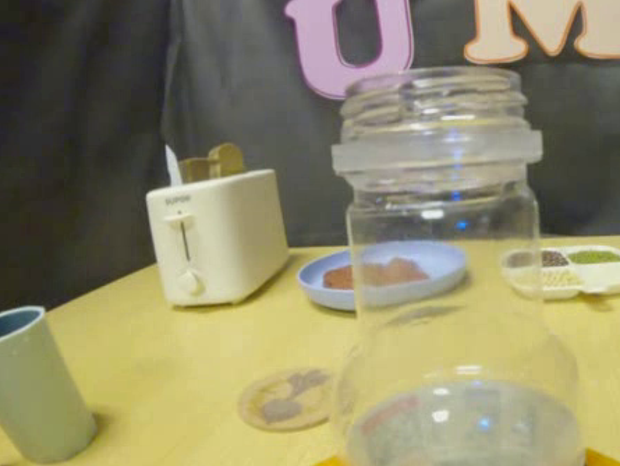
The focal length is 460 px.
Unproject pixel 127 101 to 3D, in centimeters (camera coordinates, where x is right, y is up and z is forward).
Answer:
(-56.8, 43.3, 121.9)

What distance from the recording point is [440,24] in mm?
815

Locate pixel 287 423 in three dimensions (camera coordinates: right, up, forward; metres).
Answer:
(-0.024, -0.151, 0.302)

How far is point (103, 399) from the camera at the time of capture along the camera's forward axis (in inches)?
15.48

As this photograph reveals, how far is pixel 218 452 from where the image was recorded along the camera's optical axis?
11.15 inches

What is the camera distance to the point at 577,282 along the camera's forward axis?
40.5 cm

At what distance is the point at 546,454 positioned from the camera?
0.078 meters

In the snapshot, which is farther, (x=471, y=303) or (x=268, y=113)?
(x=268, y=113)

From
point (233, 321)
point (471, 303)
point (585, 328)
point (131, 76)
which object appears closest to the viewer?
point (471, 303)

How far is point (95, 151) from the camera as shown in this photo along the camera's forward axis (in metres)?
1.138

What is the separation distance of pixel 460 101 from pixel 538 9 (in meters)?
0.864

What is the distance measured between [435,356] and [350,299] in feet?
1.252

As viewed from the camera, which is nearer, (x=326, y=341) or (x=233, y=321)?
(x=326, y=341)

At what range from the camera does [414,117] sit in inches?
3.31

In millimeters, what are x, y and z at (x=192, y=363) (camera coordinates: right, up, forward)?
(-129, -145, 448)

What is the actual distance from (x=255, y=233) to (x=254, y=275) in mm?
68

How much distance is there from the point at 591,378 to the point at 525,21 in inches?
30.53

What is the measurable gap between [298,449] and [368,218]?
0.795ft

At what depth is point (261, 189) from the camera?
687mm

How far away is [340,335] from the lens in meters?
0.442

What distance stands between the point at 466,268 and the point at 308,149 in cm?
96.2

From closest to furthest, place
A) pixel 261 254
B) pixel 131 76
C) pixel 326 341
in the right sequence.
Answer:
1. pixel 326 341
2. pixel 261 254
3. pixel 131 76

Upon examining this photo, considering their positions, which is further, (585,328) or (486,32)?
(486,32)
